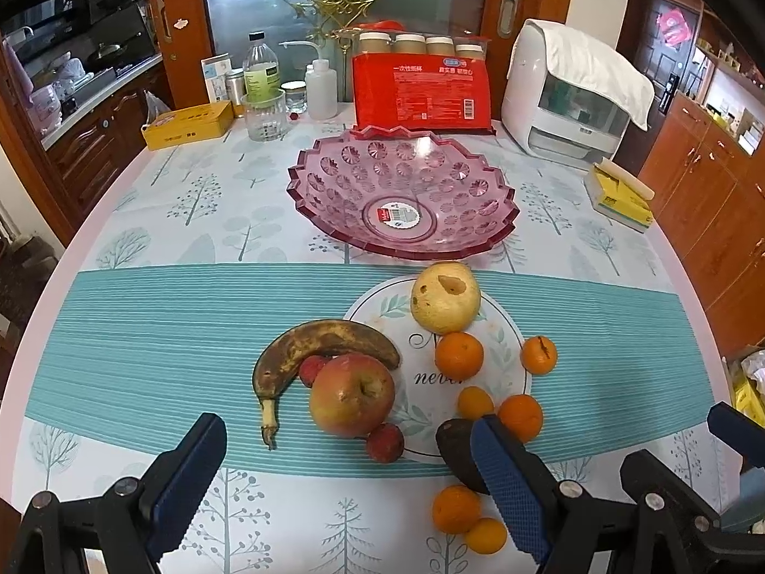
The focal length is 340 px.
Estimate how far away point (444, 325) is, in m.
0.294
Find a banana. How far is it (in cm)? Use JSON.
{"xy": [314, 348], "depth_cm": 29.5}
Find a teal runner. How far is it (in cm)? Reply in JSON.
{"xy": [140, 351], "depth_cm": 32.0}
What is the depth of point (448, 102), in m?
0.497
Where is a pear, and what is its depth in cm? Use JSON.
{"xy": [446, 296], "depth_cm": 28.9}
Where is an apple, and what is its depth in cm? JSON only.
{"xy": [352, 394], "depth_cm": 23.6}
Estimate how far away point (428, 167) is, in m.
0.438
